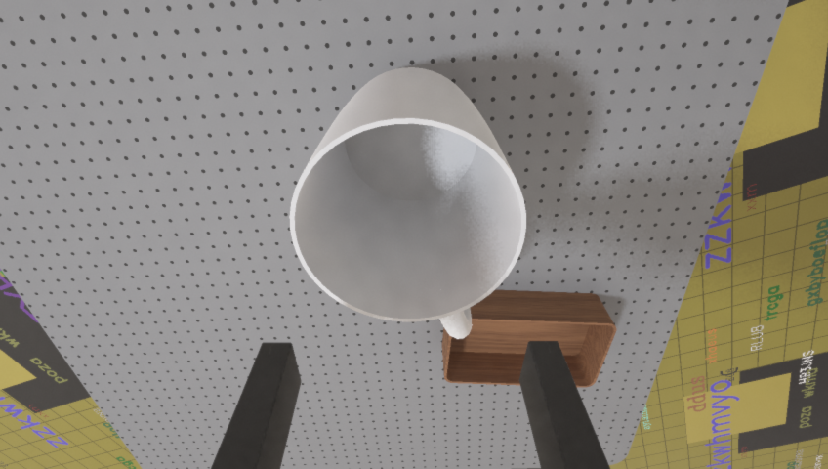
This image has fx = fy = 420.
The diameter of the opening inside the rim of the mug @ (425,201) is 7 cm.
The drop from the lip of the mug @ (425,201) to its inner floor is 9 cm.
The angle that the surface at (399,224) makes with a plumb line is 3°.
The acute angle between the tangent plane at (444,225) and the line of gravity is 3°.
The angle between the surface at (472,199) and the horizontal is 87°.
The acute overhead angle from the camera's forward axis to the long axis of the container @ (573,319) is 88°.
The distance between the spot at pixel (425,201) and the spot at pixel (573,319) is 11 cm.
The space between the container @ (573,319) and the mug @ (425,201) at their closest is 3 cm.
